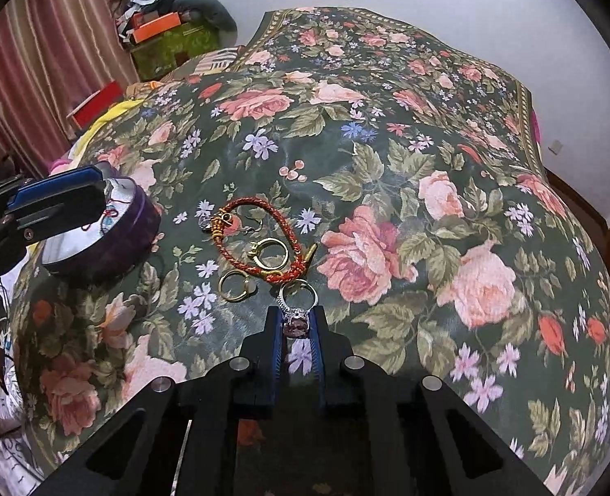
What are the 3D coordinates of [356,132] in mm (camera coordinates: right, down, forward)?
(39, -84, 169)

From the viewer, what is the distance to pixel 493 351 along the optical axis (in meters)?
0.07

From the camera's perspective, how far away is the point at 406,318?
10.5 cm

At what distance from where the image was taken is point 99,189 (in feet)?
0.27

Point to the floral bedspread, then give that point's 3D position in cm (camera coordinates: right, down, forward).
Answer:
(441, 236), at (8.1, -0.7, 13.4)

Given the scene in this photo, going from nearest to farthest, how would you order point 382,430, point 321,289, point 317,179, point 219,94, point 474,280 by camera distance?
point 382,430
point 474,280
point 321,289
point 317,179
point 219,94

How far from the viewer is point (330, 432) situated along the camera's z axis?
8.0 centimetres

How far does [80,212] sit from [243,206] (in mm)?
105

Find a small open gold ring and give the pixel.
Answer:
(235, 285)

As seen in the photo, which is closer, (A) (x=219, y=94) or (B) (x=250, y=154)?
(B) (x=250, y=154)

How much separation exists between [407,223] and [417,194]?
0.069ft

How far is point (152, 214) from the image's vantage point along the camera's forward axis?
15.2cm

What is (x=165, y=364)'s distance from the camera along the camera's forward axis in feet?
0.38

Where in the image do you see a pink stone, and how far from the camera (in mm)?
[296,324], 122 mm

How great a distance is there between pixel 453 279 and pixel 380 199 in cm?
6.8

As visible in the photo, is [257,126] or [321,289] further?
[257,126]

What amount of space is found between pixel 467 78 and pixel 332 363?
2.198 ft

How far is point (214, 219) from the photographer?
159 millimetres

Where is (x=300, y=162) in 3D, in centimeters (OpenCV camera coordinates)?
(-0.2, -5.7, 16.4)

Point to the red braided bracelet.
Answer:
[257,232]

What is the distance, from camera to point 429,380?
6.6 cm
